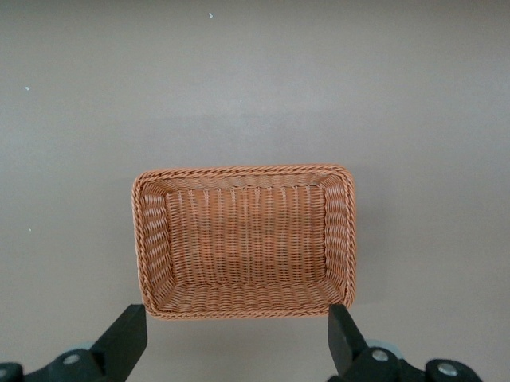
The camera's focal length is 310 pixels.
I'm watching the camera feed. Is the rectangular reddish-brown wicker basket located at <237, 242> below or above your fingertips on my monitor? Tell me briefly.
The rectangular reddish-brown wicker basket located at <237, 242> appears above the fingertips in the picture.
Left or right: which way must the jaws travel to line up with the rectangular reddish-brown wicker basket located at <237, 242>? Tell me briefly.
Left, as far as I can tell.
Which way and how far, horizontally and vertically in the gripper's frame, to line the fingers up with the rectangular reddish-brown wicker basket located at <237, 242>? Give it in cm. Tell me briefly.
Go 2.5 centimetres left and 5.4 centimetres down.
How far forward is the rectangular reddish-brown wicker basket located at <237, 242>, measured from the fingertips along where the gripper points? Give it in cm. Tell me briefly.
I'd say 37.3 centimetres.
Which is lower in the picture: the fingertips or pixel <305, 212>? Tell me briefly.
The fingertips are lower in the picture.
